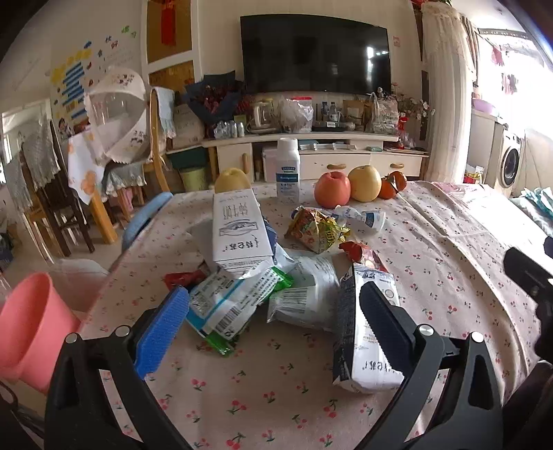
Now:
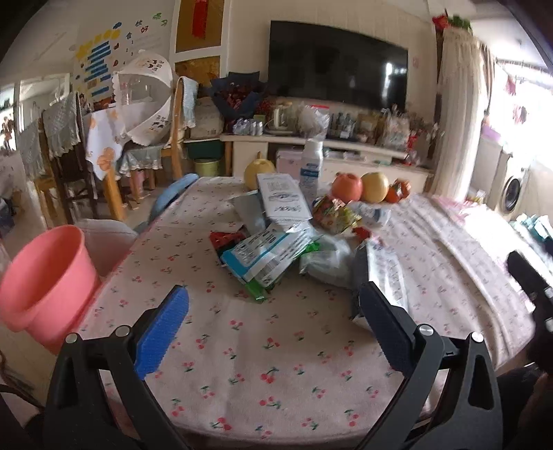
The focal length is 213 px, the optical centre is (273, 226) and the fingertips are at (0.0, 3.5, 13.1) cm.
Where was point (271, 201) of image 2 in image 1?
[221, 236]
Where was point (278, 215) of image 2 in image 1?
[228, 257]
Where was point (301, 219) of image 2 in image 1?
[259, 259]
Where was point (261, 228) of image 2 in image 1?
[215, 271]
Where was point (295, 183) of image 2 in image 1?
[257, 202]
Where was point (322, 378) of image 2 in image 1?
[296, 444]
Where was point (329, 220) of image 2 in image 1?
[309, 238]
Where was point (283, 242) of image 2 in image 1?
[242, 287]
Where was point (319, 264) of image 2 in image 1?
[290, 309]
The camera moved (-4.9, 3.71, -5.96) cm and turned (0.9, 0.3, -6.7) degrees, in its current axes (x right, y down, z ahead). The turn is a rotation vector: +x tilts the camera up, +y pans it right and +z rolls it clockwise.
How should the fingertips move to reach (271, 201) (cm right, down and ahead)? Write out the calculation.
In image 1: (221, 236)
Lens distortion: small
Without the rotation = (221, 236) rotated by (-0.9, -0.3, 6.7) degrees = (219, 233)
Shift in x = 219 - 271 = -52 px
Pixels from centre = 219 - 273 = -54 px
Depth = (focal length × move right - pixels from centre × move ahead) / shift = (213 × (-4.9) - (-54) × (-5.96)) / (-52) = (-1043.7 - 321.84) / (-52) = -1365.54 / (-52) = 26.3 cm
Right of the camera = (x - centre x) × depth / focal length = (271 - 273) × 26.3 / 213 = -0.2 cm
Down from the camera = (y - centre y) × depth / focal length = (201 - 226) × 26.3 / 213 = -3.1 cm
Offset = (right, down, depth) - fingertips = (-0.2, -3.1, 26.3) - (0.0, 3.5, 13.1) = (-0.2, -6.6, 13.2) cm
Would the fingertips close on that exact spot? no
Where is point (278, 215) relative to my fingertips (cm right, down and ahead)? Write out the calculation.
In image 1: (228, 257)
Lens distortion: small
Without the rotation = (228, 257) rotated by (-0.9, -0.3, 6.7) degrees = (223, 255)
Shift in x = 223 - 278 = -55 px
Pixels from centre = 223 - 273 = -50 px
Depth = (focal length × move right - pixels from centre × move ahead) / shift = (213 × (-4.9) - (-50) × (-5.96)) / (-55) = (-1043.7 - 298) / (-55) = -1341.7 / (-55) = 24.4 cm
Right of the camera = (x - centre x) × depth / focal length = (278 - 273) × 24.4 / 213 = 0.6 cm
Down from the camera = (y - centre y) × depth / focal length = (215 - 226) × 24.4 / 213 = -1.3 cm
Offset = (right, down, depth) - fingertips = (0.6, -1.3, 24.4) - (0.0, 3.5, 13.1) = (0.6, -4.8, 11.3) cm
Would the fingertips close on that exact spot? no
